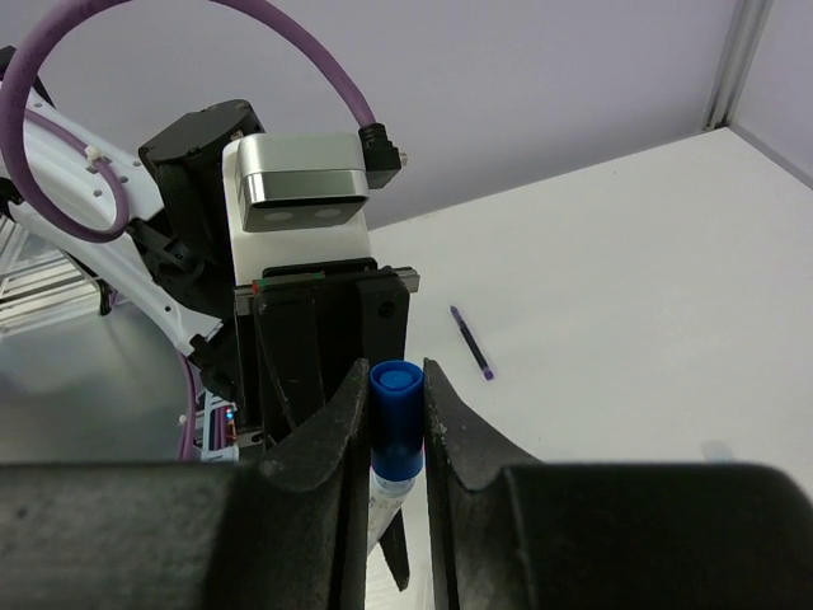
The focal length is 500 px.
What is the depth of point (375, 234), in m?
0.755
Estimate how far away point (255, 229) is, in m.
0.187
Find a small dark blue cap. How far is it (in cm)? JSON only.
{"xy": [396, 380], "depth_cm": 12.4}
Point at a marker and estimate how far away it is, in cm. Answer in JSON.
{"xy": [455, 311], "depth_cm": 62.3}
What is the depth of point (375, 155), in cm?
17.8
